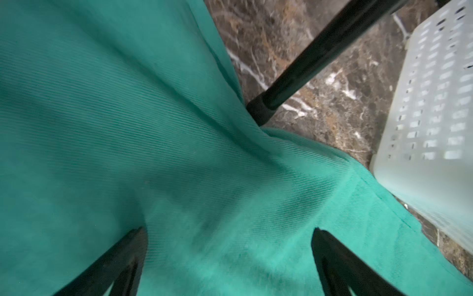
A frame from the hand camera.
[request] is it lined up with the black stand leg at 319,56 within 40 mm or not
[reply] nope
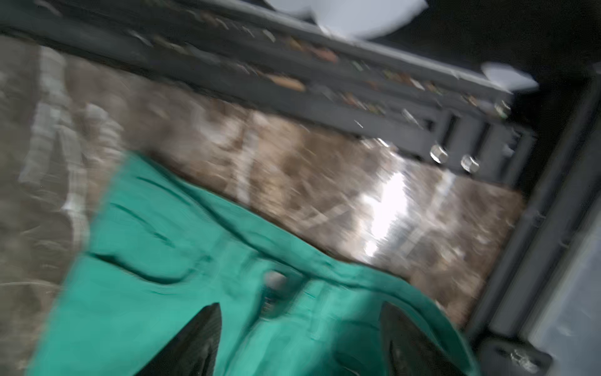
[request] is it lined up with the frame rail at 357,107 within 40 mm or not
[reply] nope
